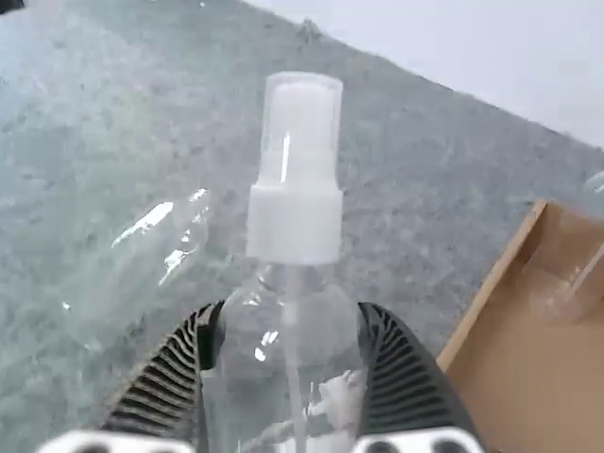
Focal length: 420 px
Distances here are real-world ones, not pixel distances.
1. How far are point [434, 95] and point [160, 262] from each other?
around 308 millimetres
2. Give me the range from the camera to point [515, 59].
around 387 millimetres
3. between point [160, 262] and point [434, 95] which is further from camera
point [434, 95]
